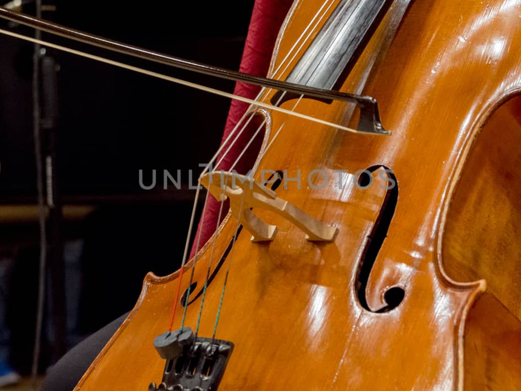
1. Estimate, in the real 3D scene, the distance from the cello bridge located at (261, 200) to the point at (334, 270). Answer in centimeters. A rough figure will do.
9 cm
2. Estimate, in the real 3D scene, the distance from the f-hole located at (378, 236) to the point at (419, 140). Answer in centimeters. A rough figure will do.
11 cm
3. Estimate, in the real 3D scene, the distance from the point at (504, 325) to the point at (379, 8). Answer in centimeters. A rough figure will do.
36 cm
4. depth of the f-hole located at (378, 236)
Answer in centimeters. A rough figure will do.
108 cm
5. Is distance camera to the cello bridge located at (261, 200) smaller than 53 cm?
no
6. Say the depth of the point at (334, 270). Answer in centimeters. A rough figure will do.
105 cm
